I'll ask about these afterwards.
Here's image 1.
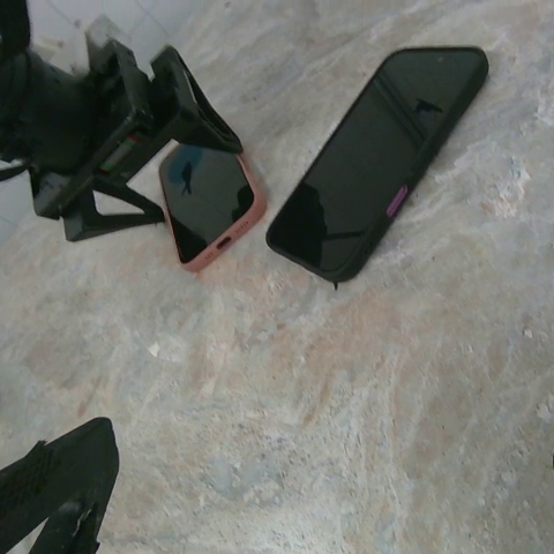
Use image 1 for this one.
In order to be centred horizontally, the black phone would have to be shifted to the left.
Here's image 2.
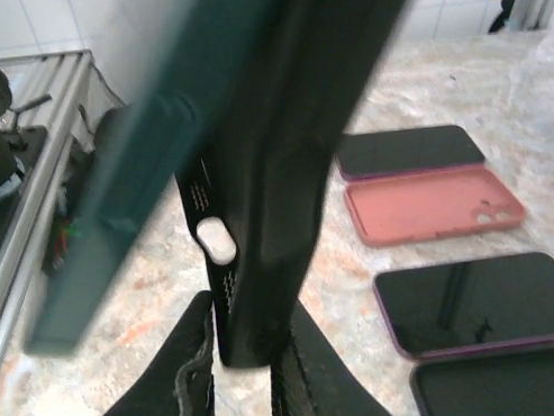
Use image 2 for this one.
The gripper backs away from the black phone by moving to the left.
